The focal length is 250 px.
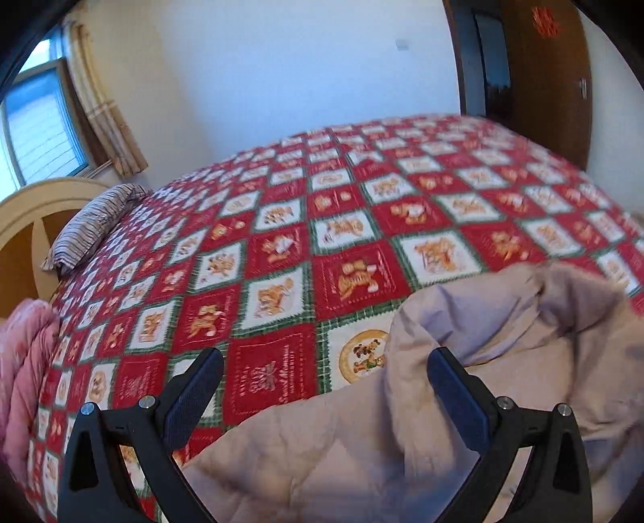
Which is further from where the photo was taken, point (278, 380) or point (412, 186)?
point (412, 186)

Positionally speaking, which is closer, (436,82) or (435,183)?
(435,183)

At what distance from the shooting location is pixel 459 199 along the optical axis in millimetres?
332

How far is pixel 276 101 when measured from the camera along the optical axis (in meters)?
1.391

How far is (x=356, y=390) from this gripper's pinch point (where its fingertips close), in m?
0.053

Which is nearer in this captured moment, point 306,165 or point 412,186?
point 412,186

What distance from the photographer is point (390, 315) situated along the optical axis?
219 millimetres

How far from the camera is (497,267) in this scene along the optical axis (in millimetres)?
223

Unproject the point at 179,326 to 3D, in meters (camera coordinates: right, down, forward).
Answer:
(-0.187, 0.063, 0.276)

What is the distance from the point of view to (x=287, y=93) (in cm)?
136.4

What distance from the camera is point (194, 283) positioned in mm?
330

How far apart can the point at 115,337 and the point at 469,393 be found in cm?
43.7

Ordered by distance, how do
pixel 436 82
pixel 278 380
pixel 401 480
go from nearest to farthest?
1. pixel 401 480
2. pixel 278 380
3. pixel 436 82

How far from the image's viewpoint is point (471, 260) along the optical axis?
0.240 meters

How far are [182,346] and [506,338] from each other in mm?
328

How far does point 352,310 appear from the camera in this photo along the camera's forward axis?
0.235 metres

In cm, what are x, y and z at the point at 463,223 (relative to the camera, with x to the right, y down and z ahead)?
(18.4, -7.2, 28.8)

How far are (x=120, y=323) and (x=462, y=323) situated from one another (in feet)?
1.504

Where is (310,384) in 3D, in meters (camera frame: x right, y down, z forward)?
(-0.012, 0.090, 0.194)

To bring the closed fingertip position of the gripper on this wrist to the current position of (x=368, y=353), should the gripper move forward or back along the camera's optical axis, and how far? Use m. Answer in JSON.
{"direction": "forward", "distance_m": 0.069}

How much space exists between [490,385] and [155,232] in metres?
0.713

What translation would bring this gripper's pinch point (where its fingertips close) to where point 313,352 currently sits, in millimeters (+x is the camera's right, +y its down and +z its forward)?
(-10, 33, 84)

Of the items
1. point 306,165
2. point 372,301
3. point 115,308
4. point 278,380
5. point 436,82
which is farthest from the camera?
point 436,82

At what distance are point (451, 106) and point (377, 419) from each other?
7.175ft

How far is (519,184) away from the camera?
332 mm

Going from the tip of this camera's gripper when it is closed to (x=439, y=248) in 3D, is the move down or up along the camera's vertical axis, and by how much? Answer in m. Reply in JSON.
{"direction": "up", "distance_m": 0.068}

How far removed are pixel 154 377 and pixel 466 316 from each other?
317 millimetres
